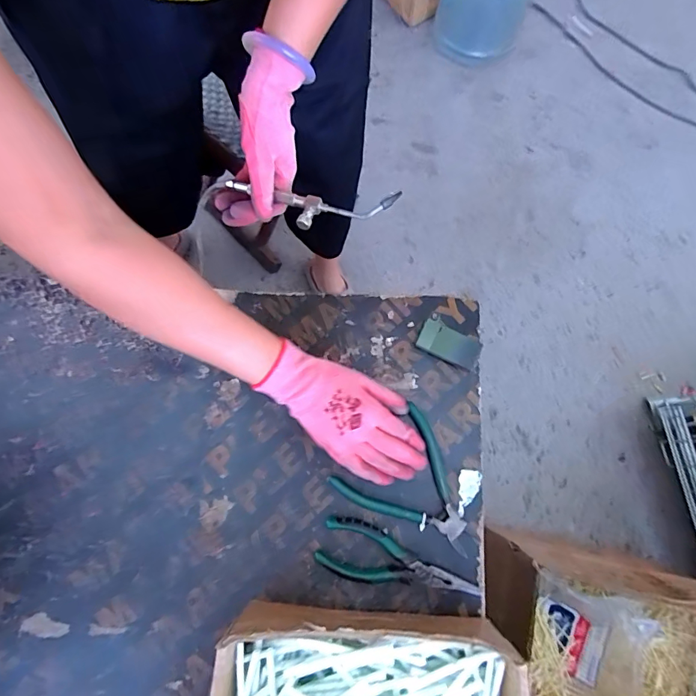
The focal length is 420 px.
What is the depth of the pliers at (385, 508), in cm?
43.3
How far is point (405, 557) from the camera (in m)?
0.404
